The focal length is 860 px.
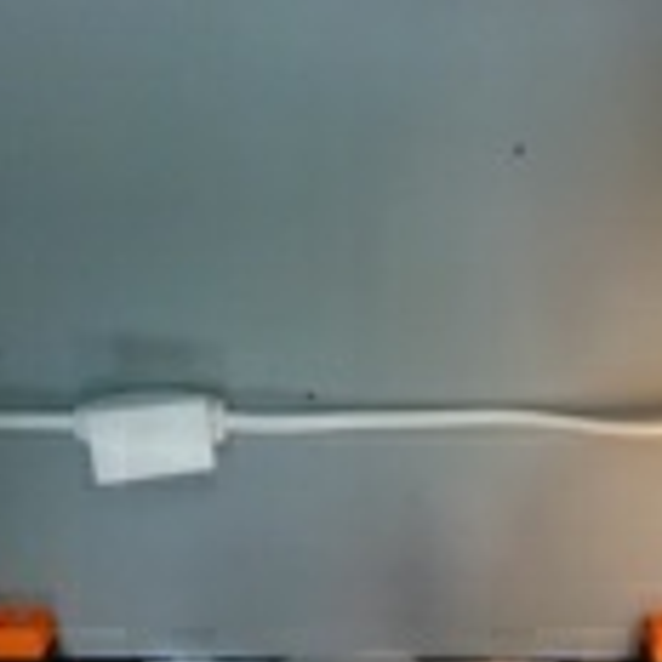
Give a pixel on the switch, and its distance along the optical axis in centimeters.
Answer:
[145,436], 32.9 centimeters

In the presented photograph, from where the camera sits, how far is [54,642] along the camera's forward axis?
1.281ft

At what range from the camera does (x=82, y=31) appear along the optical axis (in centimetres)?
30.9

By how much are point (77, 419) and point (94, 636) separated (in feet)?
0.385

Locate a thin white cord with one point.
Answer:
[419, 419]

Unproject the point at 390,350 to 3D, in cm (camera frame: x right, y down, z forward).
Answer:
(2.4, 0.8, 34.0)

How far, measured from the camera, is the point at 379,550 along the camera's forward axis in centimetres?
37.0

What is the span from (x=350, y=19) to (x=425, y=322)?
11.3cm

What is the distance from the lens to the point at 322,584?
37.7 centimetres

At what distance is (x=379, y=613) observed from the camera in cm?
38.1

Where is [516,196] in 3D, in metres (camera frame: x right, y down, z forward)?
(0.069, -0.050, 0.320)

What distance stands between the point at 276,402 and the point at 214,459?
36mm

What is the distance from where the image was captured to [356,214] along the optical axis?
0.324 meters

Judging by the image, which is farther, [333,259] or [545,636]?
[545,636]

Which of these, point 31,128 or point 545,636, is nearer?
point 31,128

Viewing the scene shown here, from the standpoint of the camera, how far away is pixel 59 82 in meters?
0.315

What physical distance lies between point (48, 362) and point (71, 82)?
107 mm

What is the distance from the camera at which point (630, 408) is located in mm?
344
